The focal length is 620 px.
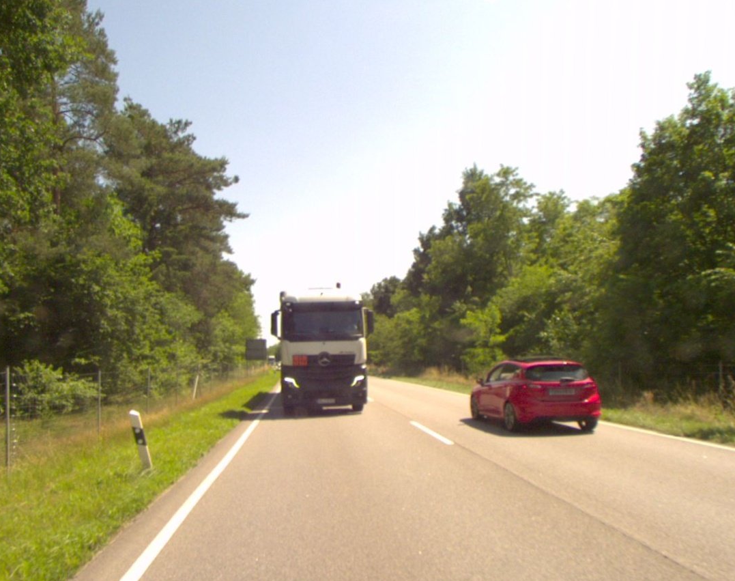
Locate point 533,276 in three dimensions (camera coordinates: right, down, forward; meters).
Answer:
(11.80, -0.76, 47.54)

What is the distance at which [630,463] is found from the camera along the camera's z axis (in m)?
9.50

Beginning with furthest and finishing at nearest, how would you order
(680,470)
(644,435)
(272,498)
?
(644,435), (680,470), (272,498)

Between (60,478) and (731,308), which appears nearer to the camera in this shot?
(60,478)

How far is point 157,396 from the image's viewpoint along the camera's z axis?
32.9m

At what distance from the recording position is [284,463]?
9.88 meters

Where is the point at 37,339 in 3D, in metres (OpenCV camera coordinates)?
(-13.37, 1.94, 23.68)

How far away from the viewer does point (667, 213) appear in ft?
76.4

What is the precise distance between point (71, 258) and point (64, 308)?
2.03 m

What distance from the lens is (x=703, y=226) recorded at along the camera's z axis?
24.5 meters

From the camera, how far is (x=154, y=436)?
12706 mm

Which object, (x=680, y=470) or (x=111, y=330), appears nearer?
(x=680, y=470)

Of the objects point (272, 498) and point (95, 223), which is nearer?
point (272, 498)

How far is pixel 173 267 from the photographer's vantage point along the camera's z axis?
41702mm

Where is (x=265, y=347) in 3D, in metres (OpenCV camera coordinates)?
(-11.19, 6.24, 65.83)

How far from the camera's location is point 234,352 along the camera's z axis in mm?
58299

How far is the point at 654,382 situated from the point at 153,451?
1655 centimetres

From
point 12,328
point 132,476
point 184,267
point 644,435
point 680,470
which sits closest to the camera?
point 132,476

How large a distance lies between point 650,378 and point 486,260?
3290cm

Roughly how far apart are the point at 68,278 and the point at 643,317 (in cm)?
2202

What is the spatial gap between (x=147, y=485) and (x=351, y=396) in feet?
37.0

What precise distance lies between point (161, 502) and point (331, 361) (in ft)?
38.1

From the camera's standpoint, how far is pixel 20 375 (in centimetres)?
2424
